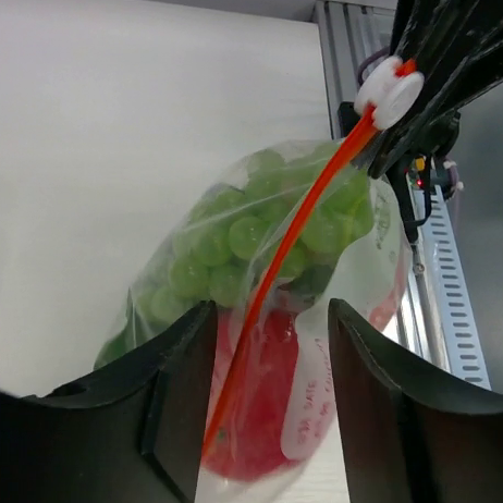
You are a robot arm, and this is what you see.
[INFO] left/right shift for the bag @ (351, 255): right by 2.8 centimetres
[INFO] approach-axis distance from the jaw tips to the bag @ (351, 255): 1.4 centimetres
